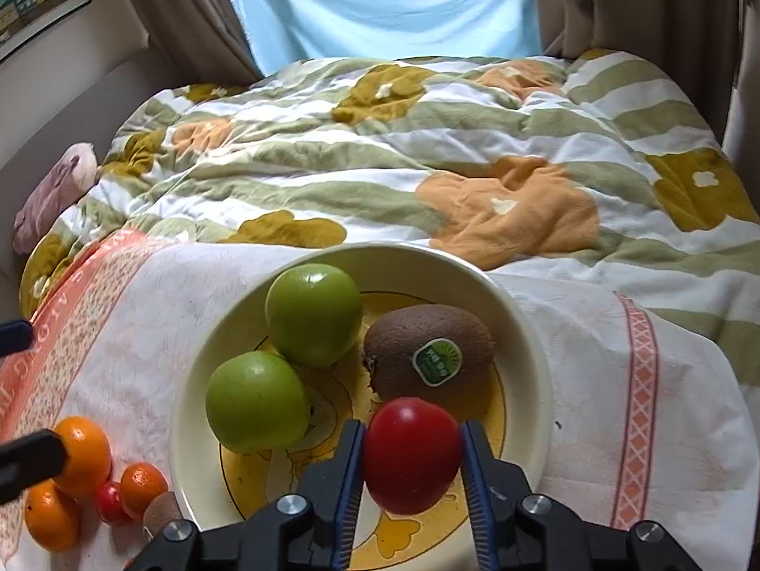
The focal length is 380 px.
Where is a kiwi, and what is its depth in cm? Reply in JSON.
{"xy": [428, 349], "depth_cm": 16.3}
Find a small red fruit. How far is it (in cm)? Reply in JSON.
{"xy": [412, 455], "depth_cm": 10.2}
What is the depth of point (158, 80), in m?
1.065
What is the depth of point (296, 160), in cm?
70.5
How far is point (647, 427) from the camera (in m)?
0.165
